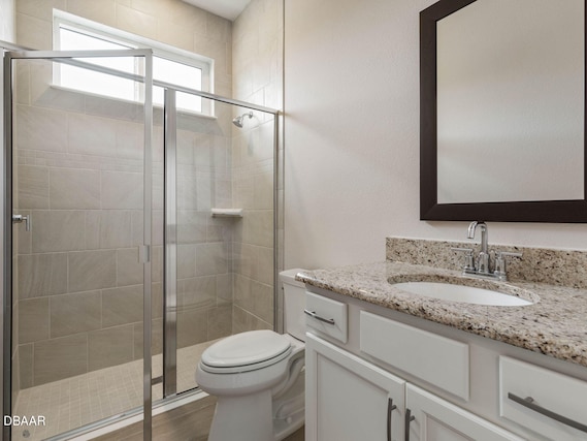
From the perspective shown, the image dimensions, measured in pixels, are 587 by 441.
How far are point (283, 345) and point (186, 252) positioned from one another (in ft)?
2.96

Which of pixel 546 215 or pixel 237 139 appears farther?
pixel 237 139

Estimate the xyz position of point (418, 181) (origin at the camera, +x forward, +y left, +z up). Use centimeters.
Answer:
(130, -55, 17)

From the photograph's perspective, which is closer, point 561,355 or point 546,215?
point 561,355

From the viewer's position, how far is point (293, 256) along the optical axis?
2.07 meters

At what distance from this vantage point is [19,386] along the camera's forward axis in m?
1.36

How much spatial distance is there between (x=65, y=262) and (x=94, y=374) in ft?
1.90

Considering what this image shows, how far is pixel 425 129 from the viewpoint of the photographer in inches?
49.3

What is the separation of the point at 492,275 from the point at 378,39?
1192 millimetres

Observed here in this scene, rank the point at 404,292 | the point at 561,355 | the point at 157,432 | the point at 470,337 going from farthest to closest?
the point at 157,432, the point at 404,292, the point at 470,337, the point at 561,355

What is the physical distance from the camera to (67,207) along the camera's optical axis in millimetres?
1417

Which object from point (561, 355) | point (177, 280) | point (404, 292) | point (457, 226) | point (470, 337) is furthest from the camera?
point (177, 280)

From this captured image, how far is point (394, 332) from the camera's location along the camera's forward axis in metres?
0.77

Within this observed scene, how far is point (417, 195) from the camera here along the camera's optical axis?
130 cm

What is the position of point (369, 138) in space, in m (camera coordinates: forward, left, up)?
(1.50, -0.39, 0.41)

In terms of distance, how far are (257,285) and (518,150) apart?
1730 mm

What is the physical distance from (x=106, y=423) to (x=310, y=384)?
122cm

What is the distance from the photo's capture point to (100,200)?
57.4 inches

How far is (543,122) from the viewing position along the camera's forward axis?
0.96 m

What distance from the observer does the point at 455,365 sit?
65 cm

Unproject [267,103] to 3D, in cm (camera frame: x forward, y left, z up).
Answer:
(230, 20, 90)

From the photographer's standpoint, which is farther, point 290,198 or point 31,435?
point 290,198

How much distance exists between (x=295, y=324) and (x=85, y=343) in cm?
107
